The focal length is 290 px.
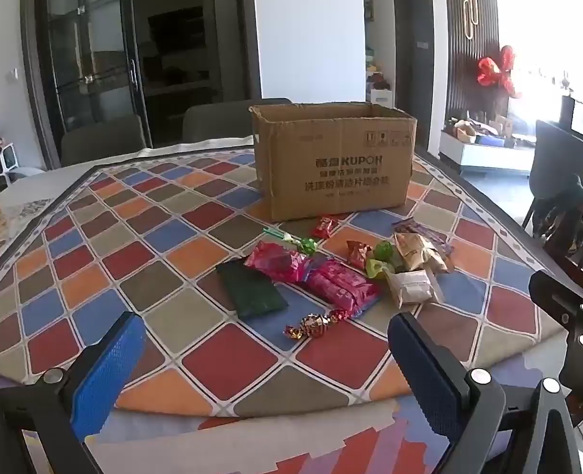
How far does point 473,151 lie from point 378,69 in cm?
214.4

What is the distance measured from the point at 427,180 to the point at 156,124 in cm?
199.8

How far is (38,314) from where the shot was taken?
0.267 m

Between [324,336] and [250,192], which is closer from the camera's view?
[324,336]

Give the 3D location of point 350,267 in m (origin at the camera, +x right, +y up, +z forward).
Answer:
(0.068, -0.035, 0.328)

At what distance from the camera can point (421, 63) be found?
2.715 metres

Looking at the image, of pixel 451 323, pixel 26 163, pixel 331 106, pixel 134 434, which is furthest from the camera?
pixel 26 163

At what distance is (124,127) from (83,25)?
115.8cm

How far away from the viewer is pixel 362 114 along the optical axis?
505 millimetres

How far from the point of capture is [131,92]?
4.672ft

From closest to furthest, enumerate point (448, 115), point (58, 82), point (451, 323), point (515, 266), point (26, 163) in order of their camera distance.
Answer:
point (451, 323)
point (515, 266)
point (58, 82)
point (26, 163)
point (448, 115)

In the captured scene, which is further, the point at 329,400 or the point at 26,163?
the point at 26,163

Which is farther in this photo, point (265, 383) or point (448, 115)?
point (448, 115)

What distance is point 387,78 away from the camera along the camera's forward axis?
11.044 feet

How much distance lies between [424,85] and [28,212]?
356.0 centimetres

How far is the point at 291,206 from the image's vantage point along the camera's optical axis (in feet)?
1.381

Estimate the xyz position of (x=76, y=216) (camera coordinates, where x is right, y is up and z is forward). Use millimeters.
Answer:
(-436, 40, 481)

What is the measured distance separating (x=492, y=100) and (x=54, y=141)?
3.740 m

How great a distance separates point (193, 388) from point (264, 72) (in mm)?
1550

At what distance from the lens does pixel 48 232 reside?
1.423ft

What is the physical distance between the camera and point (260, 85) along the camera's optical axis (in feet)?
4.702

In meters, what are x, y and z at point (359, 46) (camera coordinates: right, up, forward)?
(0.400, 1.052, 1.359)

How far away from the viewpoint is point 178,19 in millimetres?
1513
